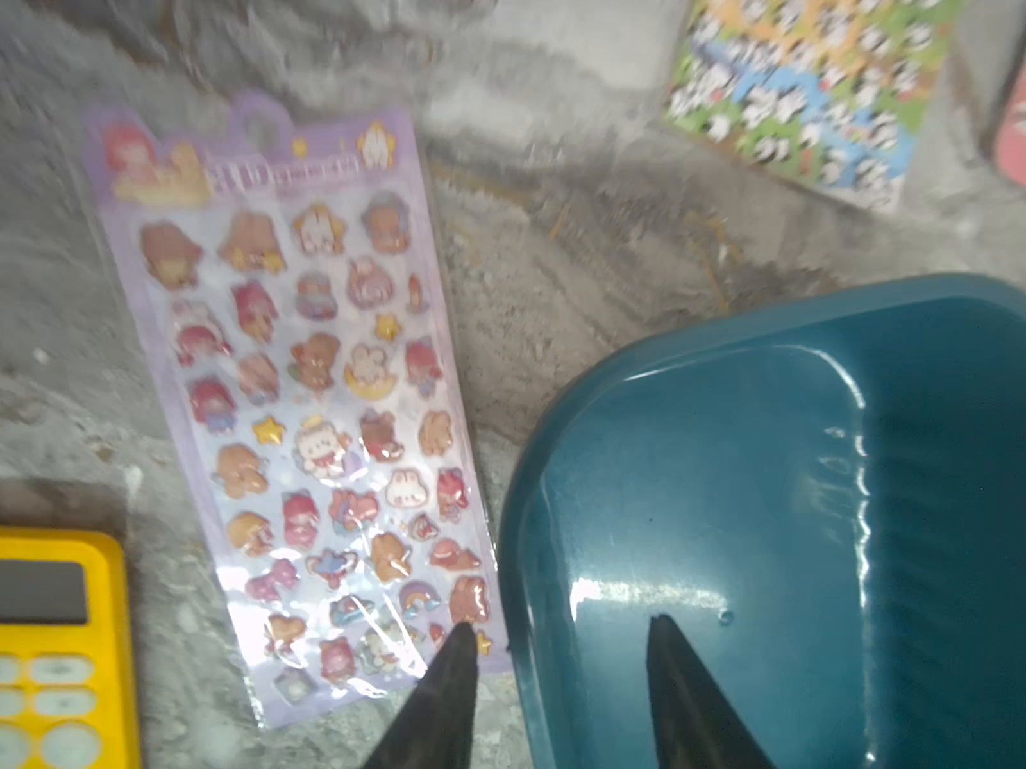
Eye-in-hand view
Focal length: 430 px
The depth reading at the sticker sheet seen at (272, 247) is 14.0 cm.
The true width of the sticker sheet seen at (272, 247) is 9.5 cm.
